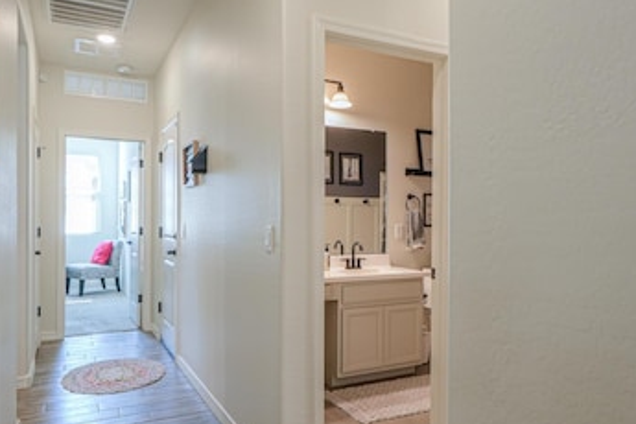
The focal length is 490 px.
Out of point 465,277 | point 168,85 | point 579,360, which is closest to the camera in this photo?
point 579,360

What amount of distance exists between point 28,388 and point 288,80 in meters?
2.94

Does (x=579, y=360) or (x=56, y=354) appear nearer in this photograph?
(x=579, y=360)

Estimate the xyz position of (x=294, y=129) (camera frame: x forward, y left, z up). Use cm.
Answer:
(215, 10, 36)

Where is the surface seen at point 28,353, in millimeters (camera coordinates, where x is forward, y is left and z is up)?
(3571, 2111, -1034)

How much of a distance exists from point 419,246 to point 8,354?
3.12 m

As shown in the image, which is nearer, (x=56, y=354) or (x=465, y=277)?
(x=465, y=277)

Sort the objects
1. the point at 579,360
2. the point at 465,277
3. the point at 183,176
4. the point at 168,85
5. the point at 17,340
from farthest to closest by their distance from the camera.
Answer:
the point at 168,85 > the point at 183,176 > the point at 17,340 > the point at 465,277 > the point at 579,360

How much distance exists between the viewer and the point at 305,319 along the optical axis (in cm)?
216

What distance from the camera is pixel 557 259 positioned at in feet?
2.90

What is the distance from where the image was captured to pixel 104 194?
8871 millimetres

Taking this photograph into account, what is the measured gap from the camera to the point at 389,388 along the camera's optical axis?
11.4 feet

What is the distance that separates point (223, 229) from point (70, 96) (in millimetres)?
3033

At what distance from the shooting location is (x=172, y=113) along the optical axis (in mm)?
4283

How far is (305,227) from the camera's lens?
2171 mm

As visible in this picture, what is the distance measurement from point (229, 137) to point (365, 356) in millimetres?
1819

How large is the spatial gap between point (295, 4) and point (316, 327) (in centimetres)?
143

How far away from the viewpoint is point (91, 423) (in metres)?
2.87

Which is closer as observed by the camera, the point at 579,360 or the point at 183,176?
the point at 579,360

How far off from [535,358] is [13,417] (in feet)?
8.72

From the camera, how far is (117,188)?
865 centimetres

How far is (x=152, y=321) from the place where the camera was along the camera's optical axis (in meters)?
5.20

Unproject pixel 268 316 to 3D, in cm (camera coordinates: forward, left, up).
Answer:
(226, 23, -49)
